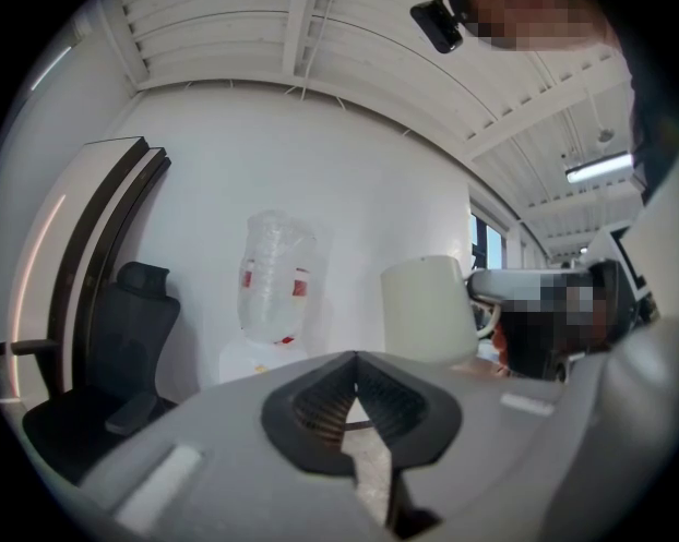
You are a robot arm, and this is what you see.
Depth of the surface at (352,228) from the viewer? A rough figure will do. Don't use digits. one hundred four centimetres
What's the additional depth of the surface at (471,260) compared with the surface at (396,226)? A rough figure will do. Don't use digits. twenty-five centimetres
is the surface at (240,312) nearer to camera compared to the surface at (353,314)
(Y/N) Y
Tell me the distance from the viewpoint to the surface at (215,324). A rough figure will do. Don't use digits. seventy-eight centimetres
The surface at (199,312) and the surface at (353,314): distance? A rough figure will do. Don't use digits. ninety-one centimetres
